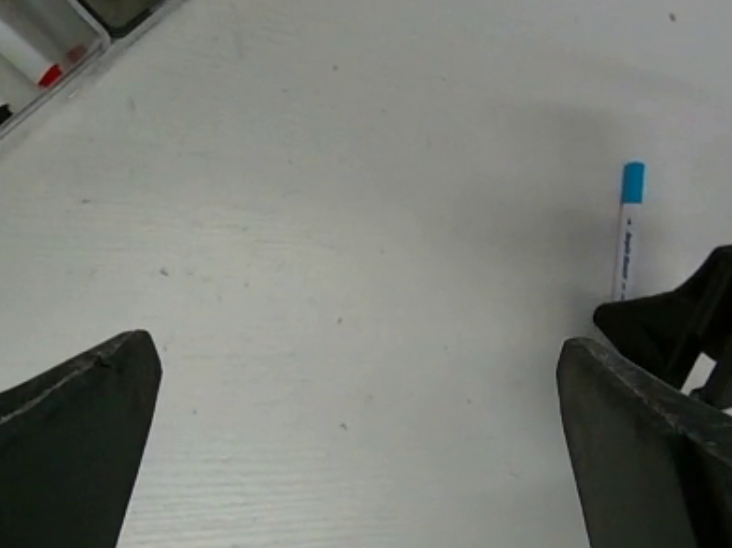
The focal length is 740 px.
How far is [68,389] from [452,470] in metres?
0.332

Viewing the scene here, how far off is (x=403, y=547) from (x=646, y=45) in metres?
0.384

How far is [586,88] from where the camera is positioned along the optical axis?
1.615ft

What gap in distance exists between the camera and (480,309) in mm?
435

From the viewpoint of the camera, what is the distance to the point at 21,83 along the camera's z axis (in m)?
0.323

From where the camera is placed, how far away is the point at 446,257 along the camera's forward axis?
427 millimetres

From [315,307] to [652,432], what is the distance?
295 millimetres

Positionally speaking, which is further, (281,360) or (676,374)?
(676,374)

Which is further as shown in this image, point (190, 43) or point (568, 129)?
point (568, 129)

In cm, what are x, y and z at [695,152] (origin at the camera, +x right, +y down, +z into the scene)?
(24.6, -9.1, 54.1)

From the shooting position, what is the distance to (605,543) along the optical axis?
118 millimetres

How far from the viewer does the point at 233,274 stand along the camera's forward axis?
365mm

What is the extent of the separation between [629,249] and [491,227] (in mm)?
112

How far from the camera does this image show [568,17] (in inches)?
19.23

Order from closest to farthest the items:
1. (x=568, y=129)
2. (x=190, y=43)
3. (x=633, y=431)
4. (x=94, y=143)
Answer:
(x=633, y=431) < (x=94, y=143) < (x=190, y=43) < (x=568, y=129)

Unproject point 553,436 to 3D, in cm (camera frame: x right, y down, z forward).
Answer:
(11.7, 10.1, 45.4)

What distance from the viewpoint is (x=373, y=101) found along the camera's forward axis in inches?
16.18

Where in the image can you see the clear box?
(36,23)
